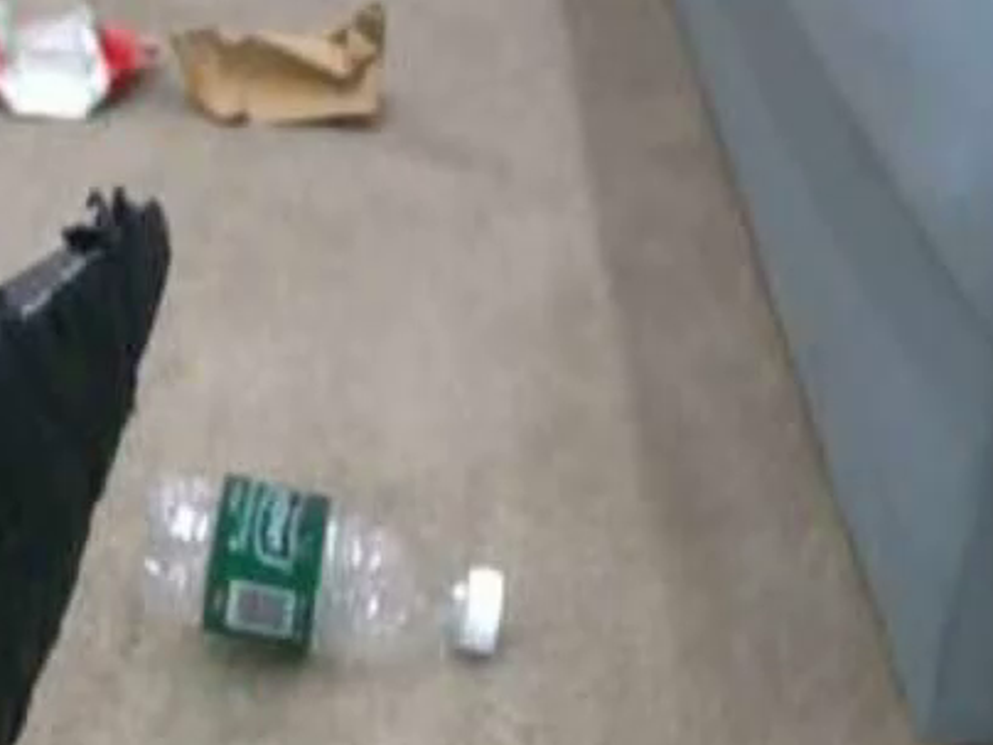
Report the longest visible dimension of the bottle.
Approx. 173 mm.
